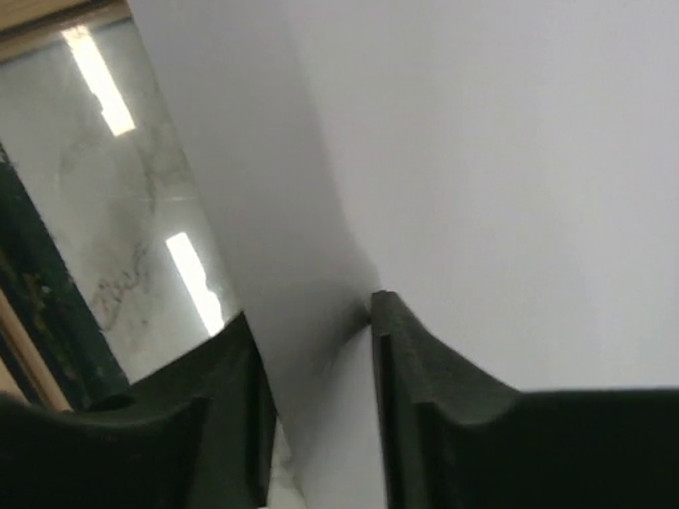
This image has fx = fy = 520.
closer one? pixel (410,337) / pixel (28,159) pixel (410,337)
Quick one: depth of pixel (80,112), in mm? 192
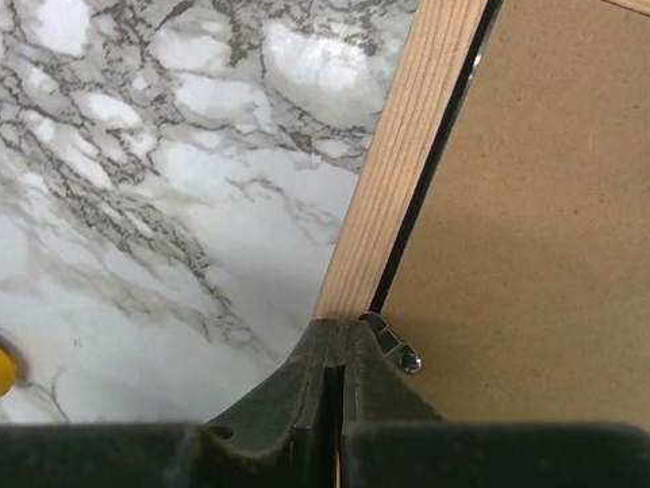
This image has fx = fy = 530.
closer one? pixel (384,364) / pixel (614,408) pixel (384,364)
Quick one: depth of pixel (347,134), in mm? 157
